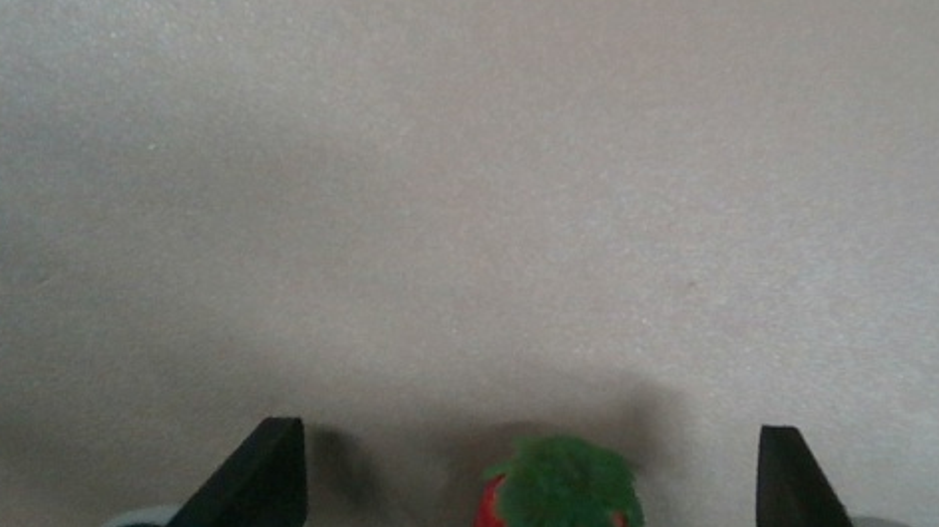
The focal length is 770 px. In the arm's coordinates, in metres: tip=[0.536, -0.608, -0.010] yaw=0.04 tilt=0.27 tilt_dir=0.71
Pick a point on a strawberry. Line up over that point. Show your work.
Strawberry: pixel (560, 522)
Where the gripper would land: (532, 469)
Offset right in the image: about 0.001 m
Offset up in the image: about 0.000 m
Image right, in the arm's axes = (cos(yaw), sin(yaw)) = (cos(0.04), sin(0.04)) = (0.999, 0.040)
Image up, in the arm's axes = (-sin(yaw), cos(yaw)) = (-0.040, 0.999)
Move = offset right * image right + offset up * image up = 0.001 * (0.999, 0.040) + 0.000 * (-0.040, 0.999) = (0.001, 0.000) m
New position = tip + move = (0.536, -0.608) + (0.001, 0.000) = (0.537, -0.608) m
Length of the move = sqrt(0.001^2 + 0.000^2) = 0.001 m
Lined up before the move (within 0.02 m)? 0.001 < 0.02, so yes
